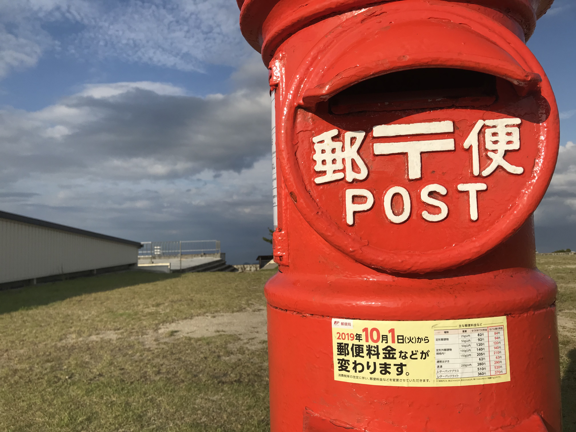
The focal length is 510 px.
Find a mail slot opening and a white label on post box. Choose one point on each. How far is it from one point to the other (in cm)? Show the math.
Mail slot opening: at (417, 90), depth ≈ 68.4 cm
White label on post box: at (421, 352), depth ≈ 62.6 cm
Difference across the image ≈ 33.5 cm
Depth difference = 68.4 - 62.6 = 5.8 cm
Total distance = √(difference across the image² + depth difference²) = √(33.5² + 5.8²) = 34.0 cm
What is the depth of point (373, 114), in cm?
65.2
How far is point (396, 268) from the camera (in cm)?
62.0
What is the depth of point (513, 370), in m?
0.636
